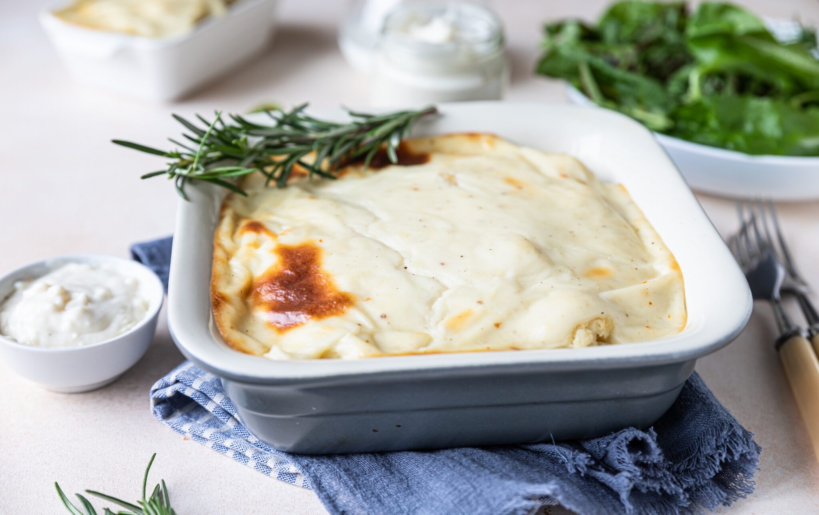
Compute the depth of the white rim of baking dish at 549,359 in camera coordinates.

Maybe 0.402 m.

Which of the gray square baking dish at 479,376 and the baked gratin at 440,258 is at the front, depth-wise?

It's the gray square baking dish.

